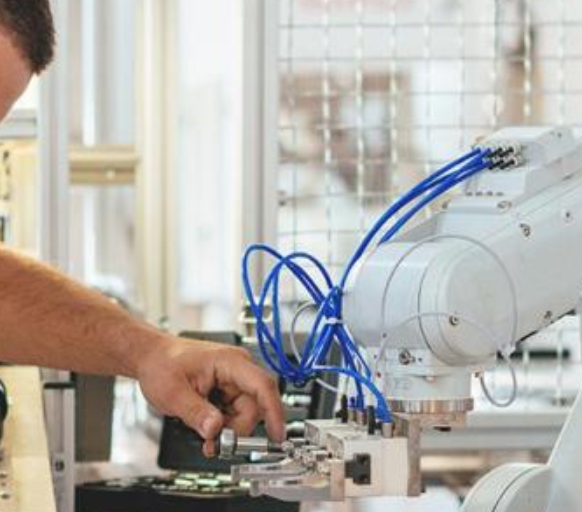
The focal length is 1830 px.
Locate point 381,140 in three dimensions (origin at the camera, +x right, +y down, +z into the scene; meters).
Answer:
(0.17, -0.21, 3.38)

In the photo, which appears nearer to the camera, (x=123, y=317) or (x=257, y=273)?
(x=123, y=317)

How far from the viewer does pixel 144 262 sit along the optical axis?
4055mm

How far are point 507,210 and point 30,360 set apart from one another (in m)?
0.71

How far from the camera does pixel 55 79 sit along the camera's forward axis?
8.87ft

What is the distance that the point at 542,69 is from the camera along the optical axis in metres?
5.44

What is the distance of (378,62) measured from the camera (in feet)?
11.4

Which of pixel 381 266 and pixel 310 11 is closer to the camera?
pixel 381 266

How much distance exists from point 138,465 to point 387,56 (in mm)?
878

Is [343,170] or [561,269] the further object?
[343,170]

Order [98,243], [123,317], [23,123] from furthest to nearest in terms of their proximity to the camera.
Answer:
[98,243]
[23,123]
[123,317]

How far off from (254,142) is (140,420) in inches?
53.7

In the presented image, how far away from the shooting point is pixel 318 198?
3.30 meters

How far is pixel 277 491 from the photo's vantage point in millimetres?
1746

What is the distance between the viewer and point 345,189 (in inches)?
131

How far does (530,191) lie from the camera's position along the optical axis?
191 centimetres

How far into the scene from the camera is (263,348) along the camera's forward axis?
1.98m

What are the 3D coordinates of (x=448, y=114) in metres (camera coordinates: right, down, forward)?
(0.48, -0.43, 5.60)

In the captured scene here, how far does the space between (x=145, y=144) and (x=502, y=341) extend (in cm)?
219

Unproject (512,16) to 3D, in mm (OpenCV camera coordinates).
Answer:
(645, -695, 5320)

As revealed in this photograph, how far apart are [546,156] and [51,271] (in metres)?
0.70

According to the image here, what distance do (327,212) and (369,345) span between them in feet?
3.79

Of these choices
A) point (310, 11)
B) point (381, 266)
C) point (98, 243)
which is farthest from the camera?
point (98, 243)
